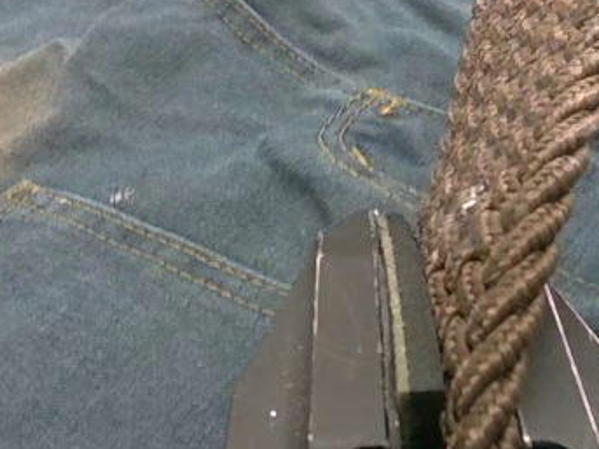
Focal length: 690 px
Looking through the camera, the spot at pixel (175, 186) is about 8 inches away.
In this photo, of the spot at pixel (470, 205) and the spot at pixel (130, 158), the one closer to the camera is the spot at pixel (470, 205).
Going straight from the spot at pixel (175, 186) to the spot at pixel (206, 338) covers 2 inches.
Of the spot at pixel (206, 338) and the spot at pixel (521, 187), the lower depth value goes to the spot at pixel (521, 187).
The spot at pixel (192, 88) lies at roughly 10 inches from the camera.
